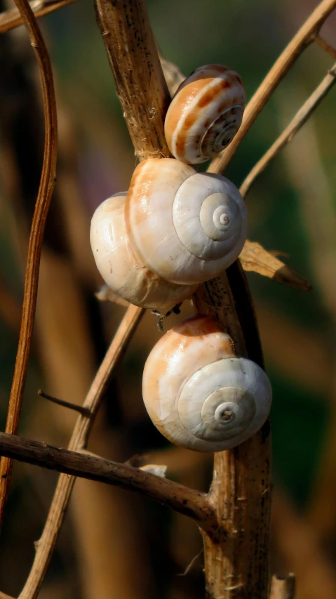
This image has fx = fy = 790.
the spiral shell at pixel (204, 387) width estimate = 14 millimetres.
